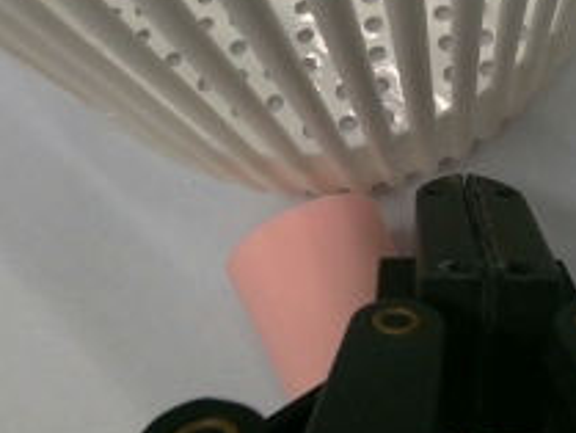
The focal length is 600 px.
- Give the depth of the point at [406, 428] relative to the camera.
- 2.1 inches.
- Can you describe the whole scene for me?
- A black gripper reaches in from the bottom right over a plain, pale surface. Beside it is a smooth pink object with a rounded, cylinder-like shape. At the top is a white, ribbed plastic container with rows of small holes.
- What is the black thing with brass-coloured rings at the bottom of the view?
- A robot gripper
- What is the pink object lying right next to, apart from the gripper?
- A white ribbed basket
